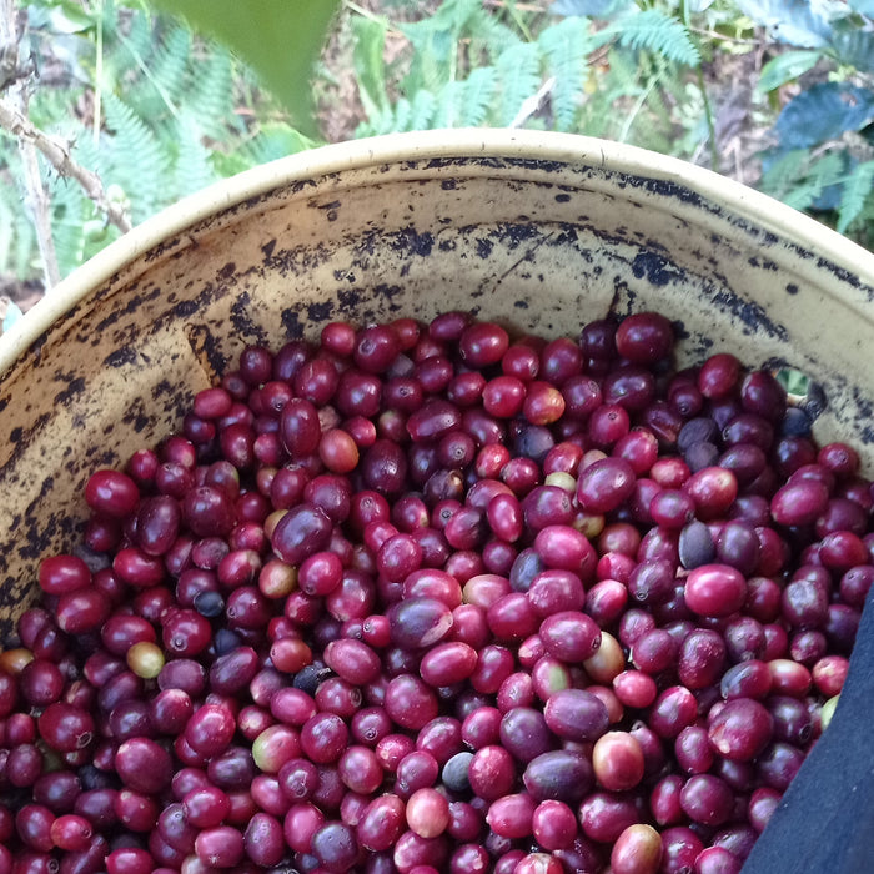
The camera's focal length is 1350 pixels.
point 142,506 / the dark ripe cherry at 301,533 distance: 4.5 cm
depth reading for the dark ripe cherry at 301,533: 34.2 cm
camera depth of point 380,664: 33.9 cm
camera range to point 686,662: 32.2 cm
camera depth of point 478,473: 36.1 cm
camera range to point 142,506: 35.5 cm
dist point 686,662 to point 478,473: 7.6 cm
